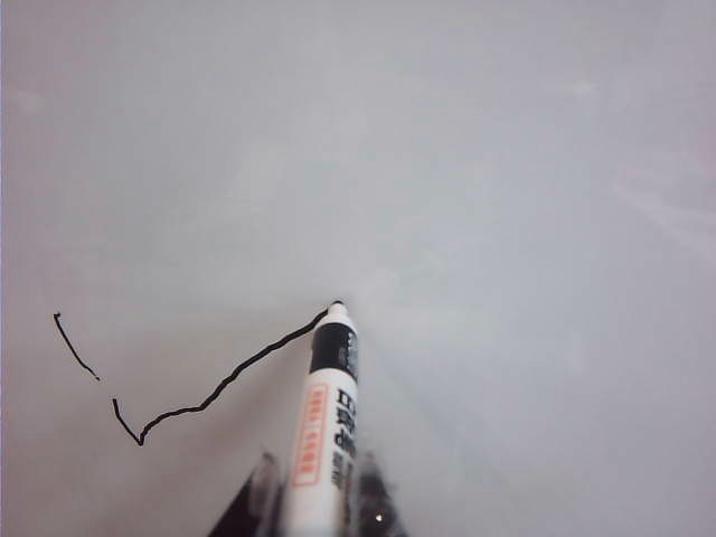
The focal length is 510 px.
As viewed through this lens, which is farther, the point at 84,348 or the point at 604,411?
the point at 84,348

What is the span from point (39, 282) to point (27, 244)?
0.018 m

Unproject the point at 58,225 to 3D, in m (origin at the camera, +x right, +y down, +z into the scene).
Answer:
(-0.133, -0.018, 0.223)

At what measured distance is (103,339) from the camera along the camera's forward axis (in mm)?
233

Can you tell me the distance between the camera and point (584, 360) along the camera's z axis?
0.167 meters

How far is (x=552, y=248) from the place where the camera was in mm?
162

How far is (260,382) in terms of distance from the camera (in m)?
0.210

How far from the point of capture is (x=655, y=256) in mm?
153

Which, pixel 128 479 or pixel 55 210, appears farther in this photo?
pixel 128 479

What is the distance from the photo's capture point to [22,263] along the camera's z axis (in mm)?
236

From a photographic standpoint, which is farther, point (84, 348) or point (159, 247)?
point (84, 348)

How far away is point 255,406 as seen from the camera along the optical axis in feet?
0.704

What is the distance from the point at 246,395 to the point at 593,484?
13.6cm

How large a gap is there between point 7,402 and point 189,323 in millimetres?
134

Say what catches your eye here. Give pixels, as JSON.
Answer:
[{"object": "pen", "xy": [320, 436]}]

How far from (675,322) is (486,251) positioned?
6.0 cm

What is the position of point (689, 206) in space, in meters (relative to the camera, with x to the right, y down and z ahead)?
(0.094, -0.017, 0.147)

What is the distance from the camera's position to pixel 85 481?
26.4cm
